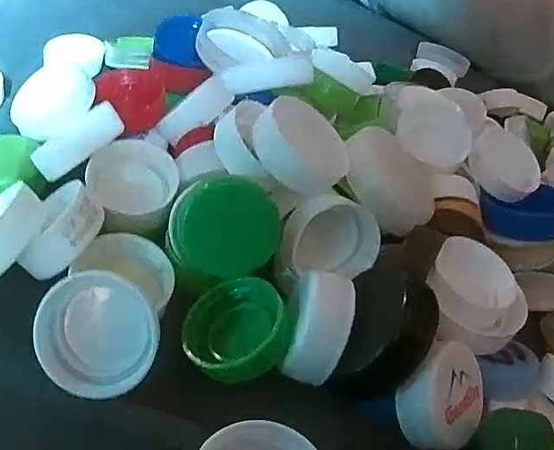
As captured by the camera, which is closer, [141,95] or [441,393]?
[441,393]

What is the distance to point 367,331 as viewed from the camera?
0.131 meters

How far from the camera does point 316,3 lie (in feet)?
1.298

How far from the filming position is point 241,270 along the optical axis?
14.6cm

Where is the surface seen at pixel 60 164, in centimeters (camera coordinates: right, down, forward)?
(-6.7, -2.1, 15.6)

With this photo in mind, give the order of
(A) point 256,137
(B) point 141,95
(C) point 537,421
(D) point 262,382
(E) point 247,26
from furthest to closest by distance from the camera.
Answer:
(E) point 247,26, (B) point 141,95, (A) point 256,137, (D) point 262,382, (C) point 537,421

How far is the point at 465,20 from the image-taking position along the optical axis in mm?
371

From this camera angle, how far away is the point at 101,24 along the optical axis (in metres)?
0.286

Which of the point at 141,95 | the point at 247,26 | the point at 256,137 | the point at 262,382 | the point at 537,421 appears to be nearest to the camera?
the point at 537,421

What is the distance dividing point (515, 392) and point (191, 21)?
0.619ft

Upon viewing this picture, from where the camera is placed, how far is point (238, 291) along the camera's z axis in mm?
141

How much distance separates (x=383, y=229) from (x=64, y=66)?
130 mm

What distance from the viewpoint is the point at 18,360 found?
12.1cm

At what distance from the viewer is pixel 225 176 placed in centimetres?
15.2

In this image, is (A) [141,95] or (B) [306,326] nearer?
(B) [306,326]

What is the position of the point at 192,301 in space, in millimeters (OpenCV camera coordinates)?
(-24, 21, 148)

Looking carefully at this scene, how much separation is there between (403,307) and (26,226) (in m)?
0.102

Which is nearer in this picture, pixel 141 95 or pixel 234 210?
pixel 234 210

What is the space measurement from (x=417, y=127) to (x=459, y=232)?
0.151 feet

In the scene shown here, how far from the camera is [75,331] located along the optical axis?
0.120 m

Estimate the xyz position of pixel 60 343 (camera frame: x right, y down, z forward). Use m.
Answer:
(-0.053, 0.027, 0.118)

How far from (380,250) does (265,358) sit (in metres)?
0.055

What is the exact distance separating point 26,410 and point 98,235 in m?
0.058
